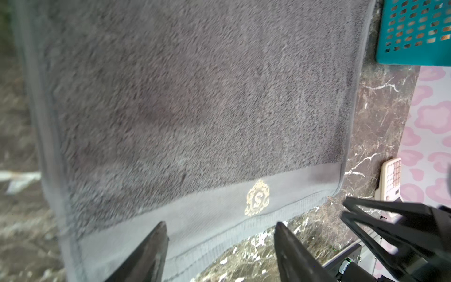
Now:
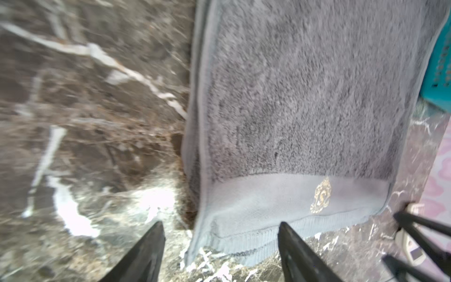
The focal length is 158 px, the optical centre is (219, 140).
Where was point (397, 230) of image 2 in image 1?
[375, 188]
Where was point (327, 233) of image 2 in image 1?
[295, 219]
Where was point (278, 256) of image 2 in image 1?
[246, 256]
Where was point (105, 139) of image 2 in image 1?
[27, 236]
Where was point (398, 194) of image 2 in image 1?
[370, 158]
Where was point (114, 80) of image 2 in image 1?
[14, 188]
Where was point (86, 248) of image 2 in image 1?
out of view
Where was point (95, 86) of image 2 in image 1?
out of view
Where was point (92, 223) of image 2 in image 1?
out of view
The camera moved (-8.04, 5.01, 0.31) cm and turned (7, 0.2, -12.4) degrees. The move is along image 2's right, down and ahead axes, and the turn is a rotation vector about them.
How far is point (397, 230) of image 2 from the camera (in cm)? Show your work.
Same point in image 1: (375, 188)
Lens distortion: small, but non-square pixels can throw off triangulation
Depth ≈ 43.2 cm
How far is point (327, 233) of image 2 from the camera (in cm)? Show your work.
Same point in image 1: (295, 219)
Lens distortion: small, but non-square pixels can throw off triangulation
Depth ≈ 26.5 cm
